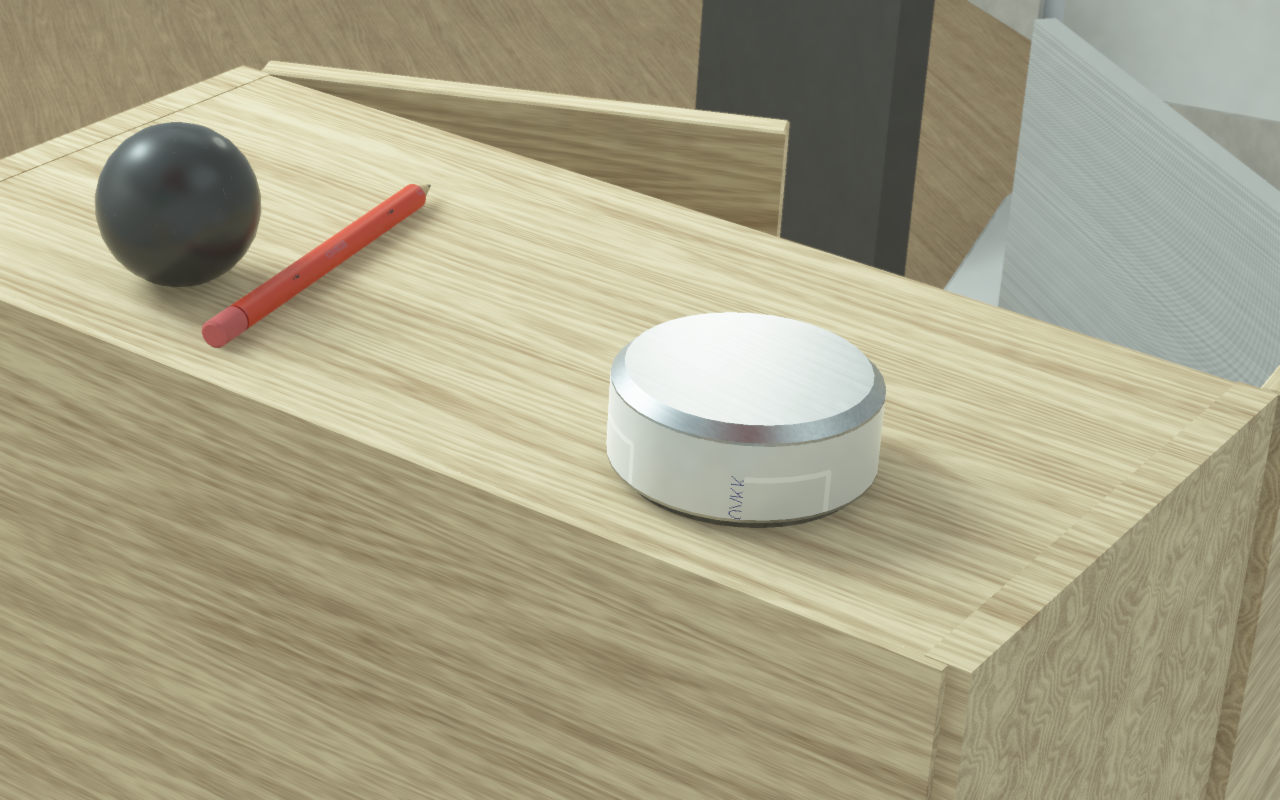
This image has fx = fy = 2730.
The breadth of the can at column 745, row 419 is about 83 mm.
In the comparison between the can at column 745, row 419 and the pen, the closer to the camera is the can.
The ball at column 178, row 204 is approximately 55 mm in width.
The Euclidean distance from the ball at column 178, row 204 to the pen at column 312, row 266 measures 58 mm.
